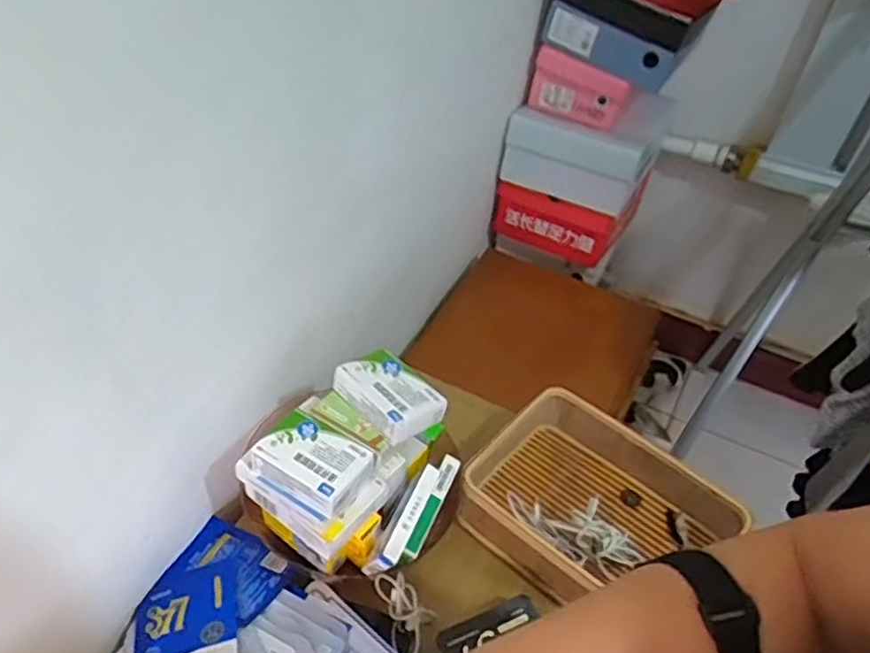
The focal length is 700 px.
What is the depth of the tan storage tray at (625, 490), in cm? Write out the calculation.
Edge pixels: (544, 389), (746, 531)
True span ≈ 29.2 cm
Span in pixels = sqrt((746 - 544)^2 + (531 - 389)^2) = 247 px
Depth = focal length * true span / span in pixels = 700 * 29.2 / 247 = 82.8 cm
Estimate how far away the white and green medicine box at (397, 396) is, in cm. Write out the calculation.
Edge pixels: (349, 361), (422, 433)
True span ≈ 10.9 cm
Span in pixels = sqrt((422 - 349)^2 + (433 - 361)^2) = 103 px
Depth = focal length * true span / span in pixels = 700 * 10.9 / 103 = 74.1 cm
